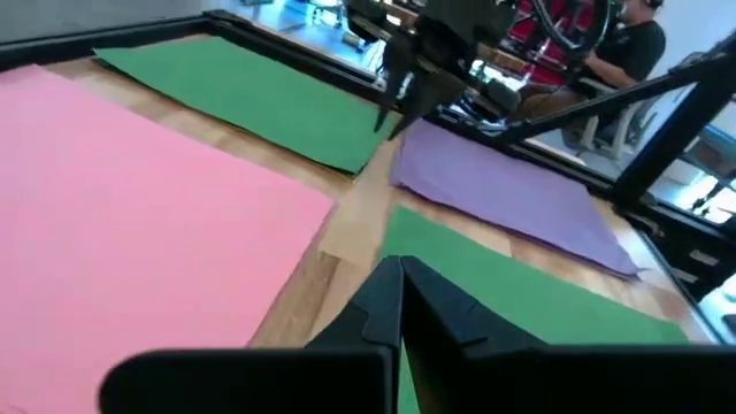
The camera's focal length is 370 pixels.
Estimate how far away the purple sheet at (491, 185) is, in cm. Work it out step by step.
Real size ≈ 29.5 cm
Edge pixels: (401, 149), (614, 235)
Size in pixels = √((614 − 401)² + (235 − 149)²) = 230 px
Depth = focal length × real size / size in pixels = 370 × 29.5 / 230 = 47.5 cm
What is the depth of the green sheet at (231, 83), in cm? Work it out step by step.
Real size ≈ 30.9 cm
Edge pixels: (147, 47), (376, 146)
Size in pixels = √((376 − 147)² + (146 − 47)²) = 249 px
Depth = focal length × real size / size in pixels = 370 × 30.9 / 249 = 45.9 cm
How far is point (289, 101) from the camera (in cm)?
47.2
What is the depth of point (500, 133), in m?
0.58
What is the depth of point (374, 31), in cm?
35.2
